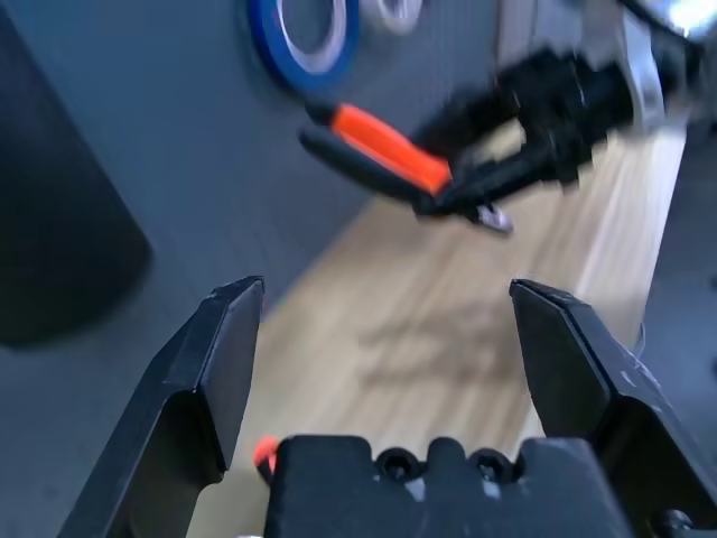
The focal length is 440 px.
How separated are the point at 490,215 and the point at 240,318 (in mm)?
186

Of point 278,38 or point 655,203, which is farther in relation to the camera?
point 655,203

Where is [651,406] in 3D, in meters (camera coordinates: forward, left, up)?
(0.074, -0.050, -0.023)

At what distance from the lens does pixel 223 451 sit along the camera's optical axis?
0.301ft

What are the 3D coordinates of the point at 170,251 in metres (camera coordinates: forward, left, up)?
(0.294, 0.124, 0.012)

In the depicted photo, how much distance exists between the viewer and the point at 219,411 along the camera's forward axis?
0.090m

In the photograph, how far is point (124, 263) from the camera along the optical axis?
0.158 meters

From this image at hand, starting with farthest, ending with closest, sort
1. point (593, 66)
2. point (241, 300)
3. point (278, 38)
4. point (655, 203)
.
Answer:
1. point (655, 203)
2. point (278, 38)
3. point (593, 66)
4. point (241, 300)

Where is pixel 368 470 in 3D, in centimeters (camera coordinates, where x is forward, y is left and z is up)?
(6.1, -0.2, -2.8)

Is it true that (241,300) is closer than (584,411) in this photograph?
No

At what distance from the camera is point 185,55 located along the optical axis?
0.265 metres

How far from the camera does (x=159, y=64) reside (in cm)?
25.4

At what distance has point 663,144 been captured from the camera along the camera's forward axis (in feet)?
1.709

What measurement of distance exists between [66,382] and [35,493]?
0.226 feet

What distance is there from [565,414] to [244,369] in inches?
2.95

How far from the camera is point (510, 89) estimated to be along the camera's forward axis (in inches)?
9.67

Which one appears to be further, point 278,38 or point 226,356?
point 278,38

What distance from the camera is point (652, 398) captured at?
0.076 m

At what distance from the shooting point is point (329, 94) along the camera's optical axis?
0.384 meters

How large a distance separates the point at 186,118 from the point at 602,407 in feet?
0.908

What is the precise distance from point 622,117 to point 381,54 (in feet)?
0.862

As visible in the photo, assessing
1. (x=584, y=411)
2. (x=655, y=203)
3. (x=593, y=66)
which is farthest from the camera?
(x=655, y=203)

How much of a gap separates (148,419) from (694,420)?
104.3 centimetres
